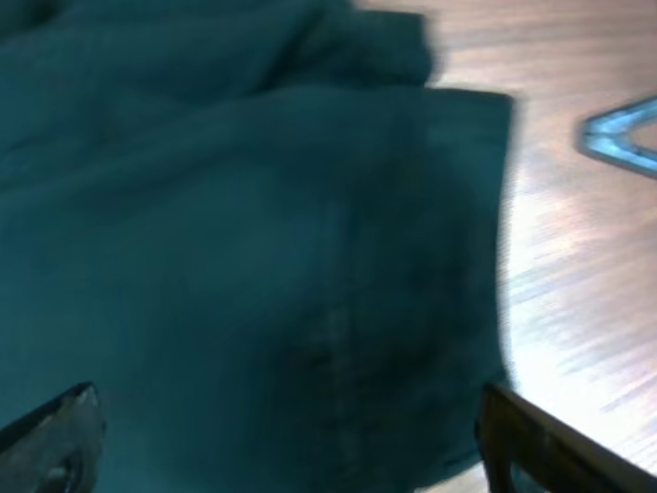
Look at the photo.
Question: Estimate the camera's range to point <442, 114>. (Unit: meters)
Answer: 0.274 m.

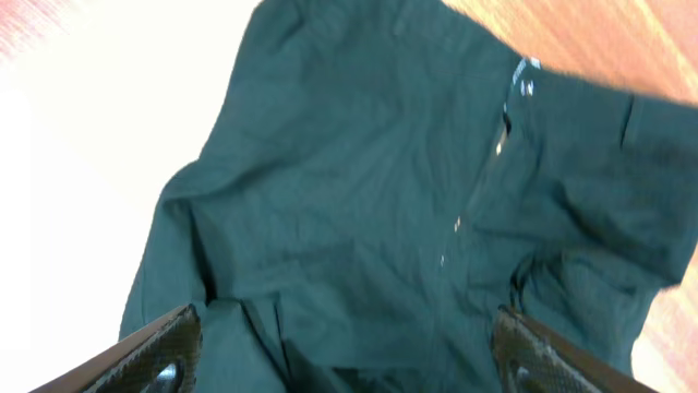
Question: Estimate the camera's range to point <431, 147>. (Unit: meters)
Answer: 0.311 m.

